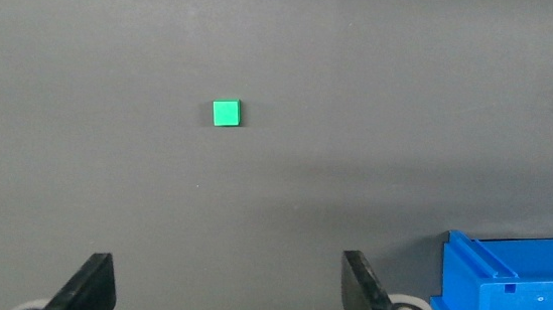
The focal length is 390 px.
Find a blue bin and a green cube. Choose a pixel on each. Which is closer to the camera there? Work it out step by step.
Blue bin: pixel (518, 281), depth ≈ 47.7 cm
Green cube: pixel (227, 115), depth ≈ 56.7 cm
Comparison: 47.7 < 56.7
Closer: blue bin
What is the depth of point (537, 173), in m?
0.599
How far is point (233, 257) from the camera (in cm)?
64.4
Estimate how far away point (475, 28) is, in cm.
56.5
